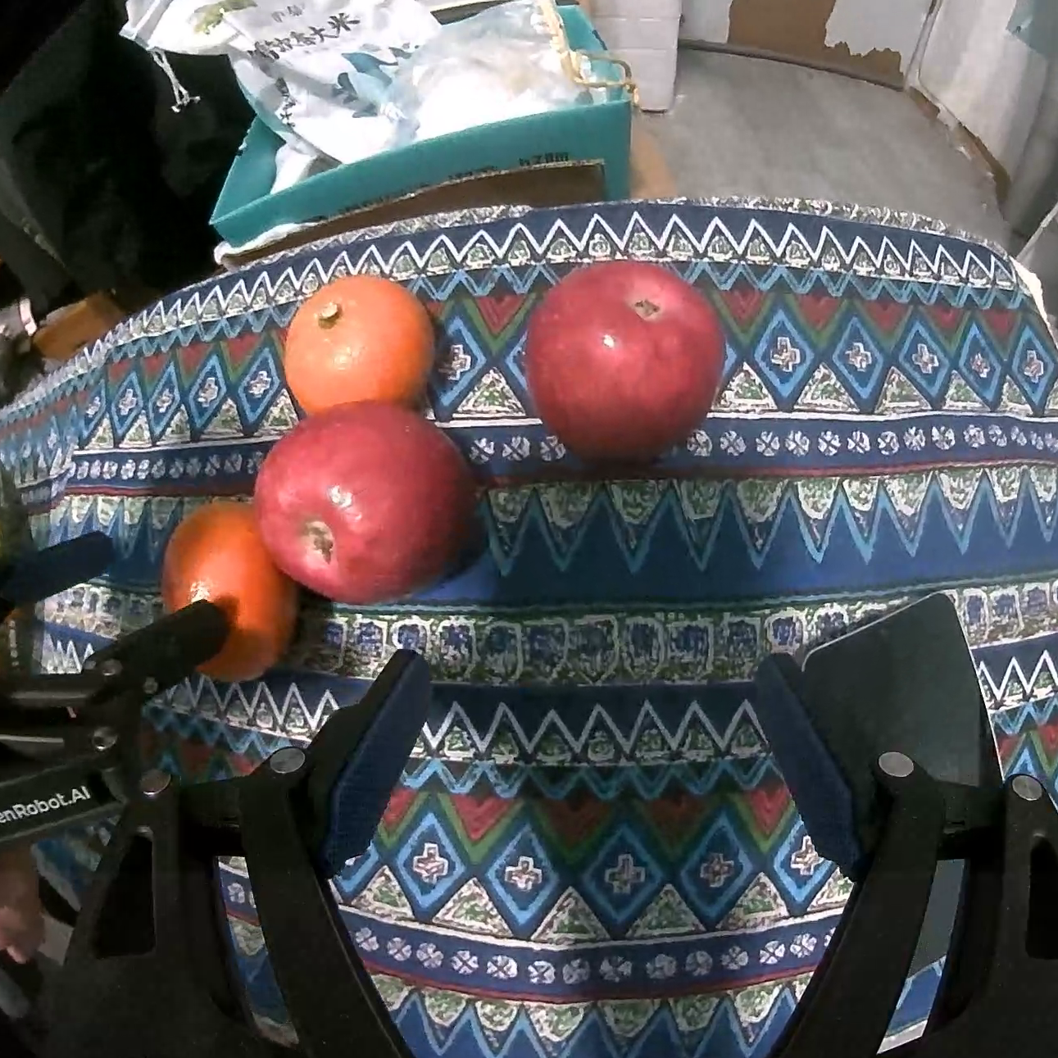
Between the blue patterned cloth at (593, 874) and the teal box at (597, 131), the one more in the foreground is the blue patterned cloth.
